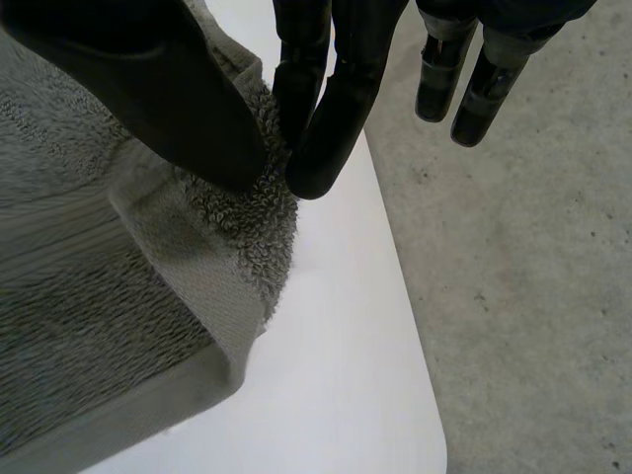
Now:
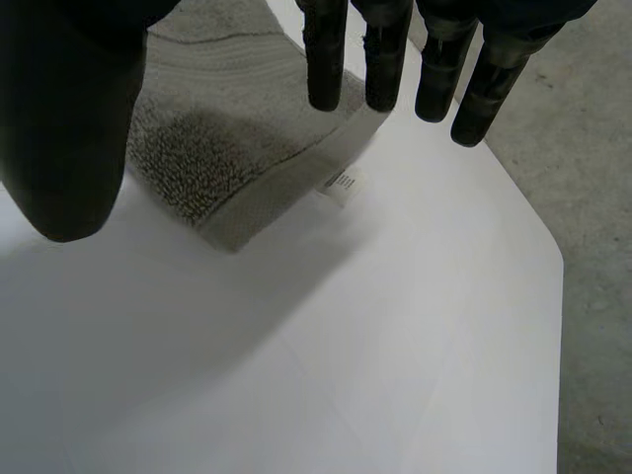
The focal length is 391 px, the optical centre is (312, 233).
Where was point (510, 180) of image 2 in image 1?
[425, 374]
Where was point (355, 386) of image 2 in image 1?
out of view
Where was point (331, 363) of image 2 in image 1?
out of view
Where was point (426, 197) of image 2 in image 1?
[304, 402]
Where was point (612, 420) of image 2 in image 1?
out of view
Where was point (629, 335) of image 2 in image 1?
out of view
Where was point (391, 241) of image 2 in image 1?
[228, 459]
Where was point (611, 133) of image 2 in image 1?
[523, 376]
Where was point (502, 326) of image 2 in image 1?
out of view
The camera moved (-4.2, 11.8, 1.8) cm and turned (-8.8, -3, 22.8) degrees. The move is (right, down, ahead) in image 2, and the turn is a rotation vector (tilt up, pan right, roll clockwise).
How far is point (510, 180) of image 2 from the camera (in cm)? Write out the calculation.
Match in image 1: (425, 374)
Lens distortion: small
Corrected for the turn = (425, 374) rotated by (8.8, 3, -22.8) degrees = (477, 256)
Parallax in y = 256 - 180 = 76 px
Pixels from centre = 256 - 233 = 23 px
Depth = (focal length * move down - pixels from centre * move ahead) / parallax = (391 * 11.8 - 23 * 1.8) / 76 = (4613.8 - 41.4) / 76 = 4572.4 / 76 = 60.2 cm
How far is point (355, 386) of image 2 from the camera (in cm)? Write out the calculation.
Match in image 1: out of view, so can't triangulate
Depth by eye ≈ 19.6 cm
